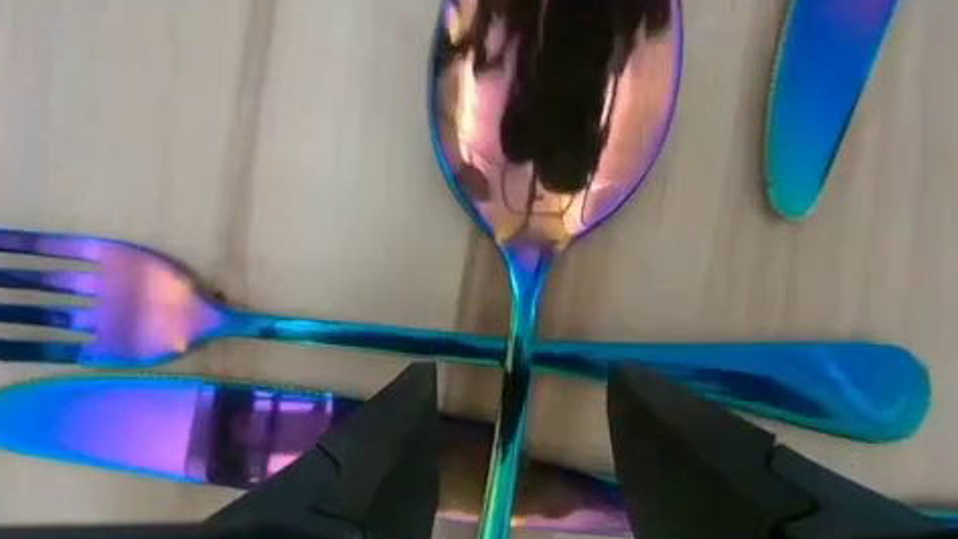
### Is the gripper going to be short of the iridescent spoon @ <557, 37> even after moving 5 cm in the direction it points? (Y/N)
N

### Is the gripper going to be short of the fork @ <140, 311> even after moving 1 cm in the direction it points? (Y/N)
Y

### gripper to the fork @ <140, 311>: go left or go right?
To bring the tool in line with the fork @ <140, 311>, nudge it left.

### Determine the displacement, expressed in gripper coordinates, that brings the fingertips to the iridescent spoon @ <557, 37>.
In the end effector's own frame, reaching the iridescent spoon @ <557, 37> takes a move of 0.6 cm to the right, 5.7 cm up and 2.5 cm forward.

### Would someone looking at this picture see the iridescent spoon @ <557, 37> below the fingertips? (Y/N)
N.

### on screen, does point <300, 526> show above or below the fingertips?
Point <300, 526> appears below the fingertips in the photo.

